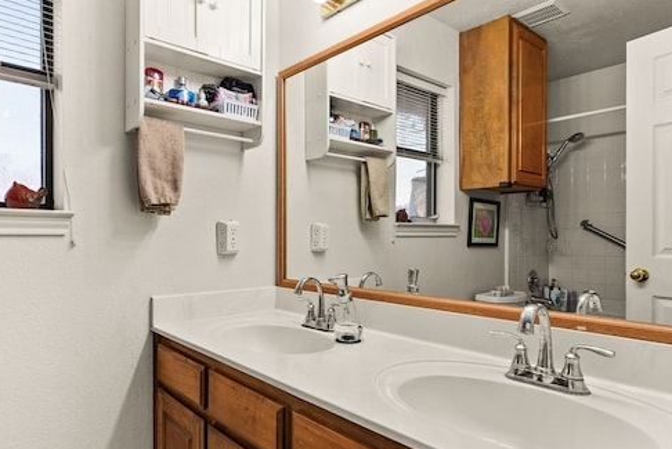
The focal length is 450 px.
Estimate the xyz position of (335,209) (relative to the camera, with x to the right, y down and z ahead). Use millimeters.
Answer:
(-7, -60, 1783)

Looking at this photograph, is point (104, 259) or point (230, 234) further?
point (230, 234)

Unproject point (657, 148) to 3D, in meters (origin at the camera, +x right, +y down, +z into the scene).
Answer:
(0.69, -0.16, 1.04)

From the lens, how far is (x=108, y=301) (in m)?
1.48

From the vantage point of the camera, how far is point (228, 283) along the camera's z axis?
5.92 ft

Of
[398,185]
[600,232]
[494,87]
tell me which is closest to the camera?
[600,232]

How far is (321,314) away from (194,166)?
29.2 inches

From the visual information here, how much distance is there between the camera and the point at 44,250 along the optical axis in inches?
52.6

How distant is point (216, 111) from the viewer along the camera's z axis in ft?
5.42

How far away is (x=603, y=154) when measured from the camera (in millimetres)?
1113

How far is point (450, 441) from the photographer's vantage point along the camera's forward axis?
733mm

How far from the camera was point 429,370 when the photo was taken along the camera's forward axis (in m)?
1.12

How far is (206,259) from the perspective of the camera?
173 centimetres

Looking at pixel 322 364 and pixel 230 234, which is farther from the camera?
pixel 230 234

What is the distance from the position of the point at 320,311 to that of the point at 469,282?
0.54 meters

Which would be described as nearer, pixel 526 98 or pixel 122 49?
pixel 526 98

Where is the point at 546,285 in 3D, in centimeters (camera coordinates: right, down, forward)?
(53, 16, 120)

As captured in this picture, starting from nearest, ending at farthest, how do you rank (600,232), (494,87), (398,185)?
(600,232)
(494,87)
(398,185)

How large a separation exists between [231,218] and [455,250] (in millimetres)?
893

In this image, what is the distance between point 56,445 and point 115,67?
1.28 m

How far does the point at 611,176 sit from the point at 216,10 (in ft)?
4.44

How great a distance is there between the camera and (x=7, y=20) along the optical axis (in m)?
1.34

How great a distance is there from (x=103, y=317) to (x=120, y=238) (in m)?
0.28
